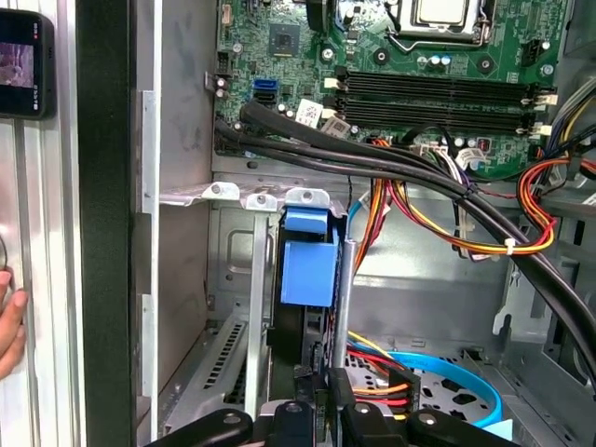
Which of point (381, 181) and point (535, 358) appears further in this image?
point (535, 358)

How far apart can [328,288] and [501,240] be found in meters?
0.12

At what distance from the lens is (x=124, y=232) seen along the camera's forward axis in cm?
13.4

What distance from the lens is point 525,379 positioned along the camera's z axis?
27.1 cm

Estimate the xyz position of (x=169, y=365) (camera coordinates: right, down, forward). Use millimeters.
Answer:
(-77, 82, 218)

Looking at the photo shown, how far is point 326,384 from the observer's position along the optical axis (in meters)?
0.15

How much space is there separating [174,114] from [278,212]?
0.354 ft

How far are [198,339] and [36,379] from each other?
0.616 feet

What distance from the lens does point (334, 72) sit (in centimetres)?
25.1

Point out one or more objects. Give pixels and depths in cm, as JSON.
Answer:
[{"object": "disk", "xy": [306, 265], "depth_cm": 15.0}]

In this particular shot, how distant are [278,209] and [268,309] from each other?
4.4 cm

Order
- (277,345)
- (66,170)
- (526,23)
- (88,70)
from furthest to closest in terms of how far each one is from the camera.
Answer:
(66,170) > (526,23) > (277,345) > (88,70)

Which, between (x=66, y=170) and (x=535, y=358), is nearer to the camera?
(x=535, y=358)

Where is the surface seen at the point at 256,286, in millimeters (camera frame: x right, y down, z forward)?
(-18, 24, 155)

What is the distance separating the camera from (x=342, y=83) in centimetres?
25.7

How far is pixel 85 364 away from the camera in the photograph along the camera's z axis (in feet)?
0.47

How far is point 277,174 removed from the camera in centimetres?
29.3

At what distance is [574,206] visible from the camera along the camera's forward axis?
0.741ft
